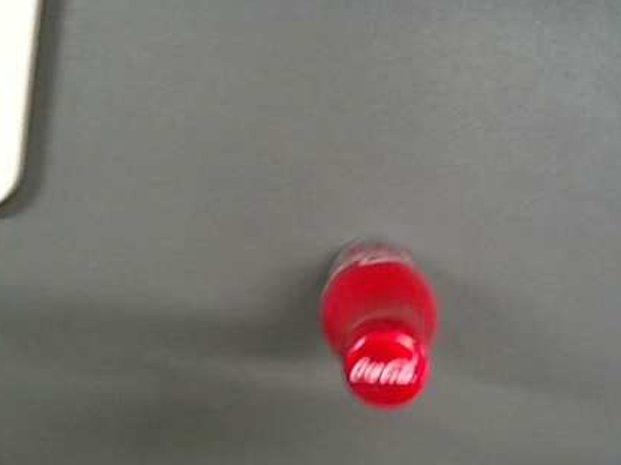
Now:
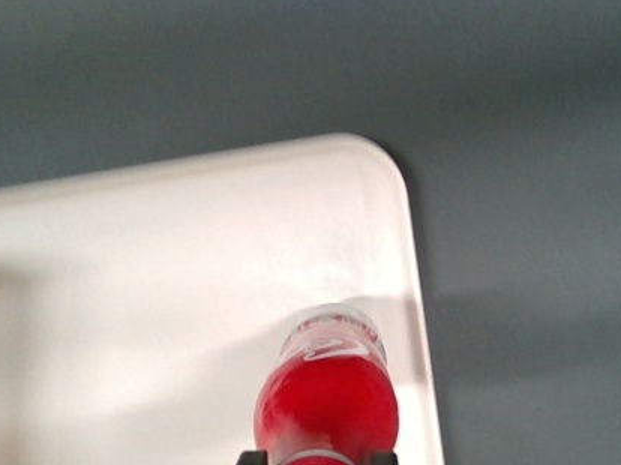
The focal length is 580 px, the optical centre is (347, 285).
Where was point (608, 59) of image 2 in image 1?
out of view
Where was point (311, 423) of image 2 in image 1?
moved
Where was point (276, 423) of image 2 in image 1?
moved
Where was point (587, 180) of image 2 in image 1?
out of view
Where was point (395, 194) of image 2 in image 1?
out of view
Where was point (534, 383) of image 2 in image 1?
[128, 41]
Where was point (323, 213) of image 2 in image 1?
out of view
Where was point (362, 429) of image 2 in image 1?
moved
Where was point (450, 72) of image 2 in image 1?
out of view
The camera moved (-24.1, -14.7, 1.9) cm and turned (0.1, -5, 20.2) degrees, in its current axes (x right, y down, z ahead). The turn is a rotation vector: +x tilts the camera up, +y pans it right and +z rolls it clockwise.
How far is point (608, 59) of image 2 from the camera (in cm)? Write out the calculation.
Same point in image 1: out of view, so can't triangulate
Depth by eye ≈ 30.2 cm
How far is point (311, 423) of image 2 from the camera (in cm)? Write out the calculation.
Same point in image 1: it moved, so can't triangulate
Depth by eye ≈ 16.2 cm
